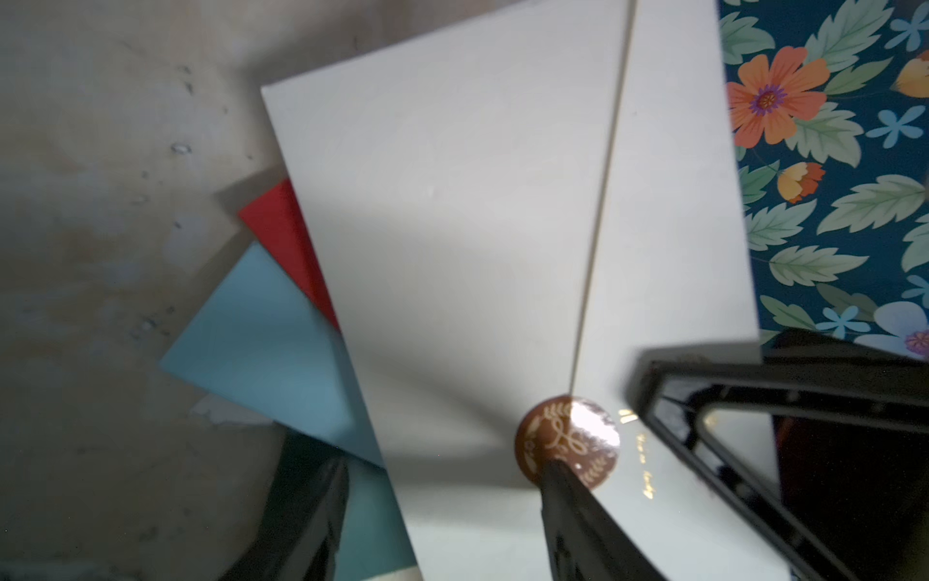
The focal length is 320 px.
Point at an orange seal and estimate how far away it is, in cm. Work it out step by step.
Position in the image: (566, 430)
Edge pixels: (516, 436), (619, 446)
Size in pixels = √((619 − 516)² + (446 − 436)²) = 103 px
Actual size ≈ 3.1 cm
Depth = focal length × actual size ÷ size in pixels = 320 × 3.1 ÷ 103 = 9.6 cm
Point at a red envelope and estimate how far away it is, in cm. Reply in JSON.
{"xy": [272, 216], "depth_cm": 8.5}
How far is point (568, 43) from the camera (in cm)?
7.4
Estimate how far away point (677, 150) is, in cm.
8.0
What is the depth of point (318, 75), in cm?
7.6
